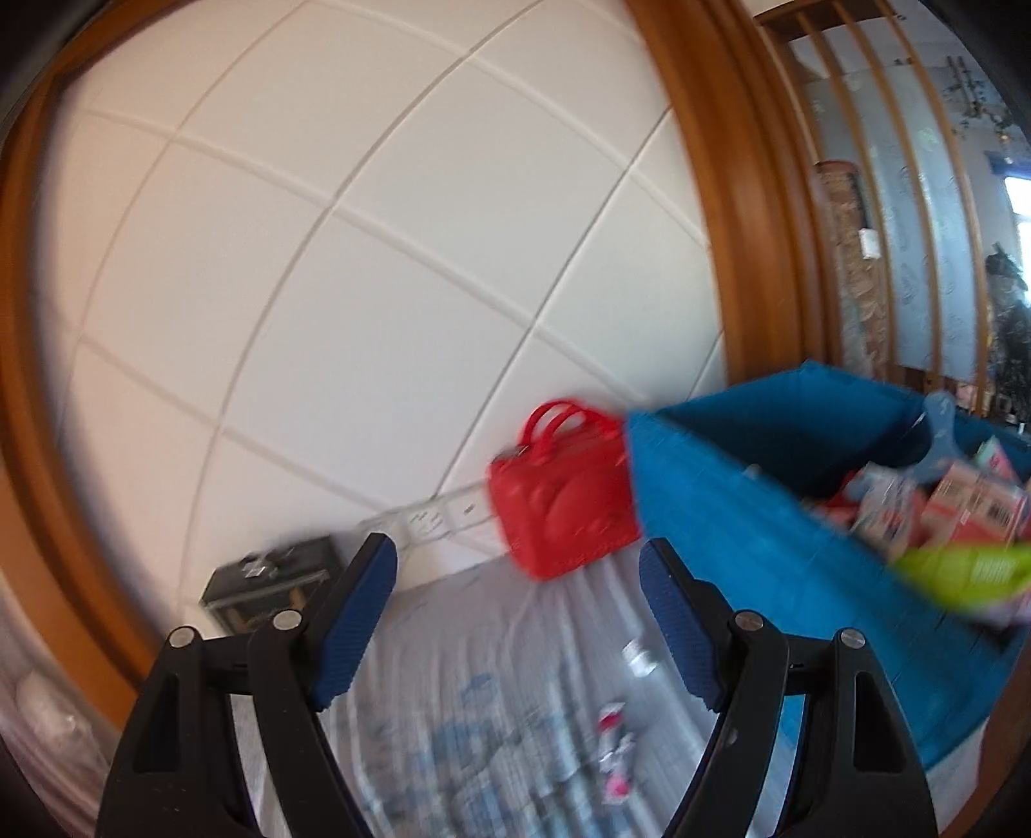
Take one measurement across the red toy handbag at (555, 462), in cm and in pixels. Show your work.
Actual size ≈ 30.2 cm
Endpoints: (547, 401), (572, 571)
Apparent size = √((572 − 547)² + (571 − 401)²) = 172 px
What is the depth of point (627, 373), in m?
0.777
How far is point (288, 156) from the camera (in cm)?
46.2
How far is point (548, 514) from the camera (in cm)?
61.2
